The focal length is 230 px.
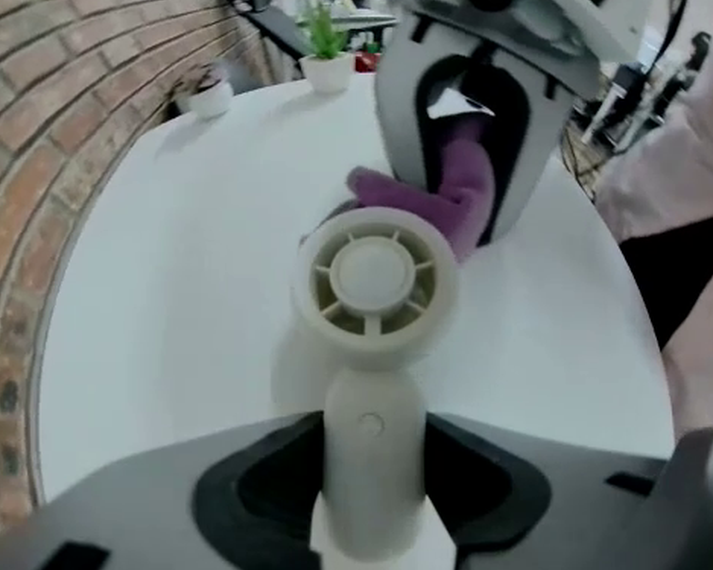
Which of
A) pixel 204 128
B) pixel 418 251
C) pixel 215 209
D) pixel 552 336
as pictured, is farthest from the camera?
pixel 204 128

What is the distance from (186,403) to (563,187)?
368mm

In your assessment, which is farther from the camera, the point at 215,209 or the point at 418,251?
the point at 215,209

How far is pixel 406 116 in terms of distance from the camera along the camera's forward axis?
9.4cm

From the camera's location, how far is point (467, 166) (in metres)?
0.097

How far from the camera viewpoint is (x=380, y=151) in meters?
0.193

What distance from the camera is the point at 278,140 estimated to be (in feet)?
0.689

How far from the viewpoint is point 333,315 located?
9.2 cm

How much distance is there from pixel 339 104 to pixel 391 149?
204 mm

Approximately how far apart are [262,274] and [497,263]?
0.162 m

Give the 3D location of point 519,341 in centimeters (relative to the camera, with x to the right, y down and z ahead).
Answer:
(10.2, 3.4, 12.1)

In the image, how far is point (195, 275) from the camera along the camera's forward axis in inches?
5.92

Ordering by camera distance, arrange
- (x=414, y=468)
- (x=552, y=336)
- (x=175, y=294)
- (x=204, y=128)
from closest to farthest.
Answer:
(x=414, y=468) → (x=552, y=336) → (x=175, y=294) → (x=204, y=128)

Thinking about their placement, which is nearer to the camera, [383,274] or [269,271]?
[383,274]

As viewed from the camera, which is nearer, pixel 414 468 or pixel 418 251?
pixel 414 468

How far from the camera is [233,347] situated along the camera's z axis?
5.05 inches

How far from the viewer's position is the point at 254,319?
0.444 ft

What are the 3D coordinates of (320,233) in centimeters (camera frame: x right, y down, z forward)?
(-1.7, -2.4, 10.5)

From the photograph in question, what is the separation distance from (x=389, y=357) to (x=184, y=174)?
275 mm

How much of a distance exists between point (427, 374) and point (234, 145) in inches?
11.17

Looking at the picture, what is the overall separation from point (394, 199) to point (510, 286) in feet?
0.324

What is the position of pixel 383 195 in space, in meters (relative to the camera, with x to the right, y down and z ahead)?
(0.014, -0.047, 0.114)

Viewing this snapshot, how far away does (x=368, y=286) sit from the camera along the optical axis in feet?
0.304
